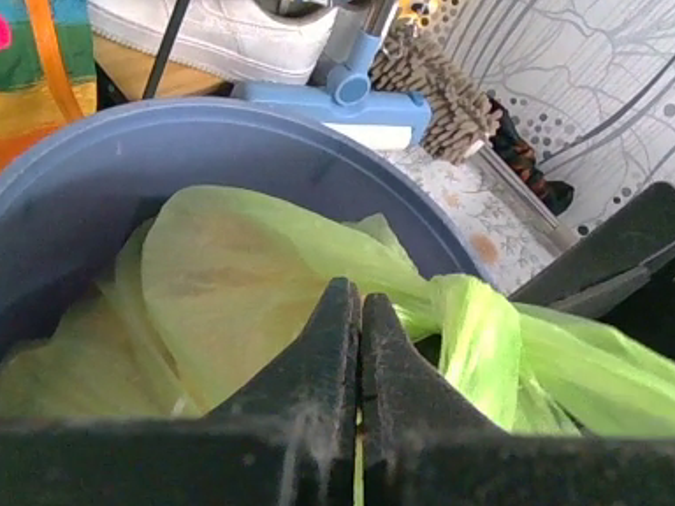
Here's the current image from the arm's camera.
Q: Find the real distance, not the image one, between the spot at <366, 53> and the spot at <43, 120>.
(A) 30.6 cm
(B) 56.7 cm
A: A
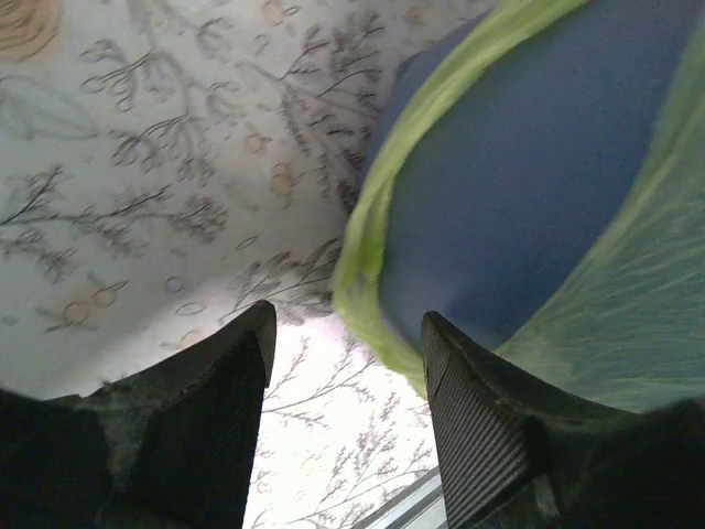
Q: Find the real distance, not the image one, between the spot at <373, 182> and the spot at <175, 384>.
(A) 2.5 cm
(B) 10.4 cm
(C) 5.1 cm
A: B
